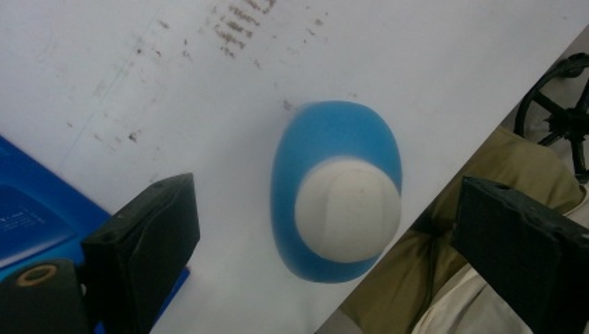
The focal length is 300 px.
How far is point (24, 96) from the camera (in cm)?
26.9
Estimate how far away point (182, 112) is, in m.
0.27
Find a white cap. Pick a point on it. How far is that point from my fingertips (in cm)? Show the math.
Where the fingertips would meet: at (320, 187), depth ≈ 11.4 cm
White cap: at (349, 198), depth ≈ 8.5 cm
Ahead = object depth - fingertip depth = 8.5 - 11.4 = -2.9 cm
Right of the fingertips ≈ 0.6 cm
Down from the fingertips ≈ 0.1 cm
Total distance = √(ahead² + right² + down²) = √((-2.9)² + 0.6² + 0.1²) = 3.0 cm
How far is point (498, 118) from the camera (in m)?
0.27
